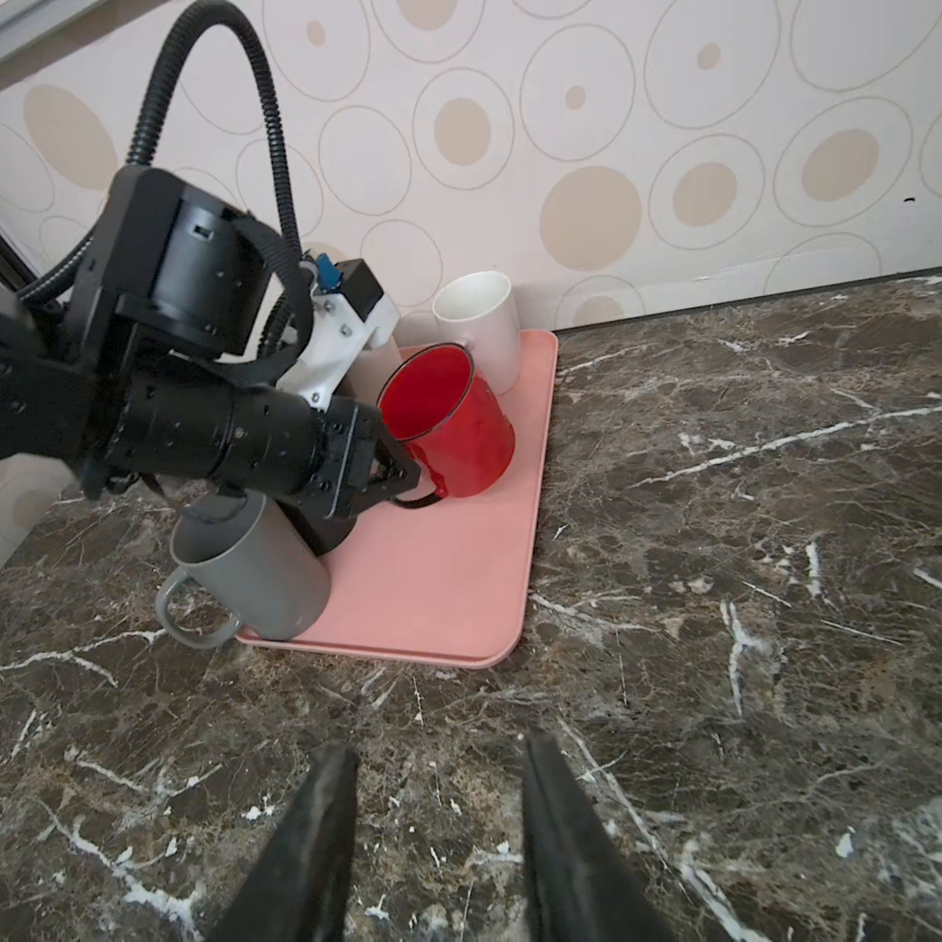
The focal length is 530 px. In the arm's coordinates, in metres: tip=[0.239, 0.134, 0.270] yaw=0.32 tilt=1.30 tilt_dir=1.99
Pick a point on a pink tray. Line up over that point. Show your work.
Pink tray: pixel (425, 571)
Spot straight below the gripper: below the picture
Offset right in the picture ≈ -0.095 m
Offset up in the picture ≈ 0.236 m
Picture right, in the arm's axes = (cos(yaw), sin(yaw)) = (cos(0.32), sin(0.32)) = (0.949, 0.315)
Picture up, in the arm's axes = (-sin(yaw), cos(yaw)) = (-0.315, 0.949)
Move = offset right × picture right + offset up × picture up = -0.095 × (0.949, 0.315) + 0.236 × (-0.315, 0.949) = (-0.164, 0.194) m
Goal = tip + move = (0.239, 0.134) + (-0.164, 0.194) = (0.075, 0.328) m
Distance to move = √((-0.164)² + 0.194²) = 0.254 m
Lined up already (within 0.02 m)? 0.254 ≥ 0.02, so no
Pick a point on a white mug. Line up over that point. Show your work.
White mug: pixel (488, 322)
Spot straight below the gripper: below the picture
Offset right in the picture ≈ 0.001 m
Offset up in the picture ≈ 0.416 m
Picture right, in the arm's axes = (cos(yaw), sin(yaw)) = (cos(0.32), sin(0.32)) = (0.949, 0.315)
Picture up, in the arm's axes = (-sin(yaw), cos(yaw)) = (-0.315, 0.949)
Move = offset right × picture right + offset up × picture up = 0.001 × (0.949, 0.315) + 0.416 × (-0.315, 0.949) = (-0.130, 0.395) m
Goal = tip + move = (0.239, 0.134) + (-0.130, 0.395) = (0.109, 0.529) m
Distance to move = √((-0.130)² + 0.395²) = 0.416 m
Lined up already (within 0.02 m)? 0.416 ≥ 0.02, so no
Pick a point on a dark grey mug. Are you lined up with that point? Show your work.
Dark grey mug: pixel (274, 571)
Spot straight below the gripper: below the picture
Offset right in the picture ≈ -0.192 m
Offset up in the picture ≈ 0.210 m
Picture right, in the arm's axes = (cos(yaw), sin(yaw)) = (cos(0.32), sin(0.32)) = (0.949, 0.315)
Picture up, in the arm's axes = (-sin(yaw), cos(yaw)) = (-0.315, 0.949)
Move = offset right × picture right + offset up × picture up = -0.192 × (0.949, 0.315) + 0.210 × (-0.315, 0.949) = (-0.248, 0.139) m
Goal = tip + move = (0.239, 0.134) + (-0.248, 0.139) = (-0.009, 0.273) m
Distance to move = √((-0.248)² + 0.139²) = 0.284 m
Lined up (within 0.02 m)? 0.284 ≥ 0.02, so no
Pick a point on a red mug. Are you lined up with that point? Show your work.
Red mug: pixel (451, 420)
Spot straight below the gripper: below the picture
Offset right in the picture ≈ -0.030 m
Offset up in the picture ≈ 0.250 m
Picture right, in the arm's axes = (cos(yaw), sin(yaw)) = (cos(0.32), sin(0.32)) = (0.949, 0.315)
Picture up, in the arm's axes = (-sin(yaw), cos(yaw)) = (-0.315, 0.949)
Move = offset right × picture right + offset up × picture up = -0.030 × (0.949, 0.315) + 0.250 × (-0.315, 0.949) = (-0.107, 0.228) m
Goal = tip + move = (0.239, 0.134) + (-0.107, 0.228) = (0.132, 0.362) m
Distance to move = √((-0.107)² + 0.228²) = 0.252 m
Lined up (within 0.02 m)? 0.252 ≥ 0.02, so no
